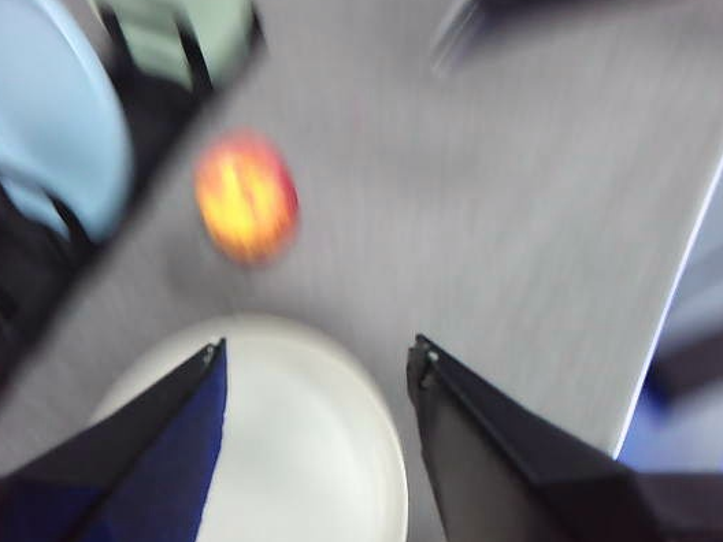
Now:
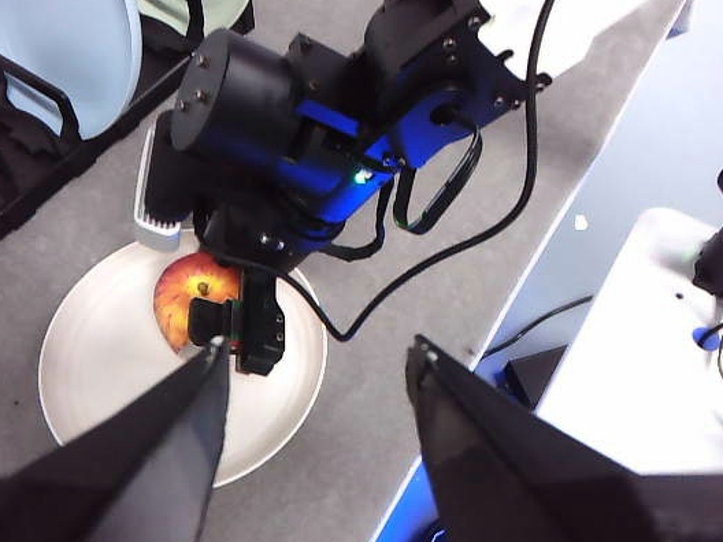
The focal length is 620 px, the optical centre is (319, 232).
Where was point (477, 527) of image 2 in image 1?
on the gripper
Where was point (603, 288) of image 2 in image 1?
out of view
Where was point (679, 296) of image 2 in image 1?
out of view
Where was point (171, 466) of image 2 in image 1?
on the gripper
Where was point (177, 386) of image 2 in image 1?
on the gripper
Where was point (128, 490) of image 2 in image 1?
on the gripper
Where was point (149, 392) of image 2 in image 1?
on the gripper
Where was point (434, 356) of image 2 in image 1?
on the gripper
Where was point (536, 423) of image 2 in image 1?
on the gripper
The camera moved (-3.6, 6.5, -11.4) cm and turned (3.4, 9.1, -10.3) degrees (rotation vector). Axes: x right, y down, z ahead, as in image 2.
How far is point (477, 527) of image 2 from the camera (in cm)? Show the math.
Same point in image 1: it moves with the camera, so can't triangulate
Estimated depth ≈ 9.3 cm
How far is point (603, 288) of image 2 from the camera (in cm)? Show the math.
Same point in image 1: out of view, so can't triangulate
Estimated depth ≈ 51.0 cm
